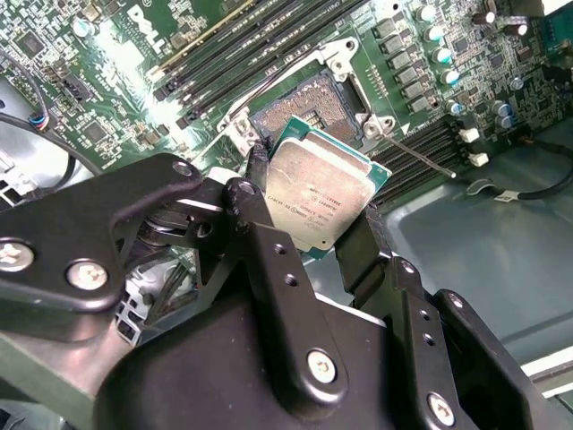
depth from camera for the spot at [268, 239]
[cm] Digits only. 9.0
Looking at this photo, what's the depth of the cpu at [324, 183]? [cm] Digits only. 14.3
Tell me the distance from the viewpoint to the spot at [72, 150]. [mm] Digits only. 232
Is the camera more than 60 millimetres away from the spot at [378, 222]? yes
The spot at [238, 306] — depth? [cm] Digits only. 7.6
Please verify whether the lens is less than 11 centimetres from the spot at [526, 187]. no
